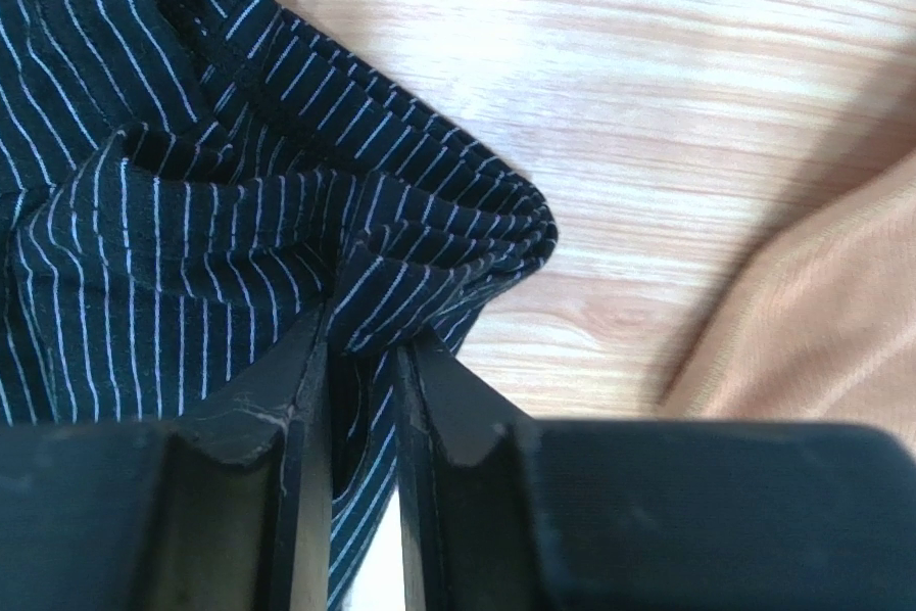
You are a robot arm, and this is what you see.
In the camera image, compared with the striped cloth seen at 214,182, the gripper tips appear lower.
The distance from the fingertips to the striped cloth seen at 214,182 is 46 mm.
